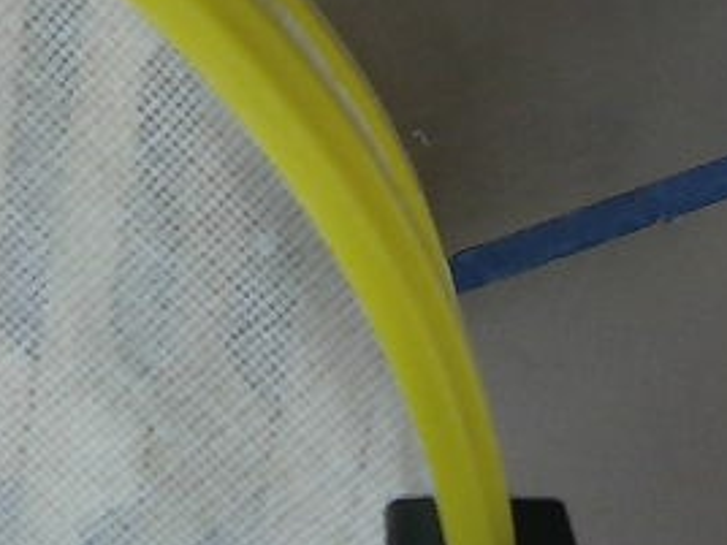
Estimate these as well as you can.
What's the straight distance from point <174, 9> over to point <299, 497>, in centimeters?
7.3
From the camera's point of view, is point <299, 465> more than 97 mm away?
yes
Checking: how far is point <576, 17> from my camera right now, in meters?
0.289
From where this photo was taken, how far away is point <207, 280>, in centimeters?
16.1
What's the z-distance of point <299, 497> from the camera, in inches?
6.6
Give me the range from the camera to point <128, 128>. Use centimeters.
15.5
